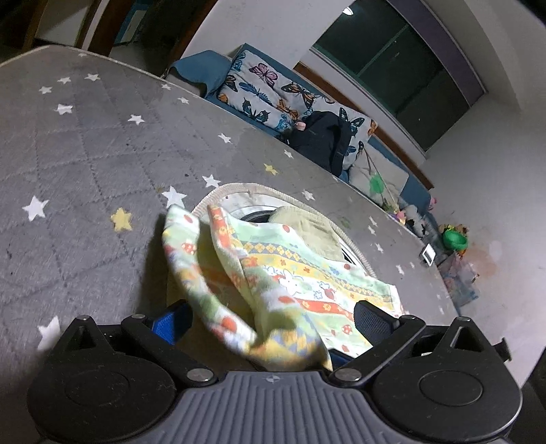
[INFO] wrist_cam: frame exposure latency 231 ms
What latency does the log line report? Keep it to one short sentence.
The log line reports a latency of 231 ms.
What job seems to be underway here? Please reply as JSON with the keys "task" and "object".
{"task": "handling a piece of fabric at a round container", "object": "printed cloth"}
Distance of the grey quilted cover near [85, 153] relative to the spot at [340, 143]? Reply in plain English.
Somewhere around 137.8 centimetres.
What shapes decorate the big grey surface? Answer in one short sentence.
It is decorated with scattered stars, mostly white with a few yellowish ones.
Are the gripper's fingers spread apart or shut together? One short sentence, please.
The gripper is open, with its fingers spread apart.
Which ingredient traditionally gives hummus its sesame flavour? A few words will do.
Tahini, a sesame paste
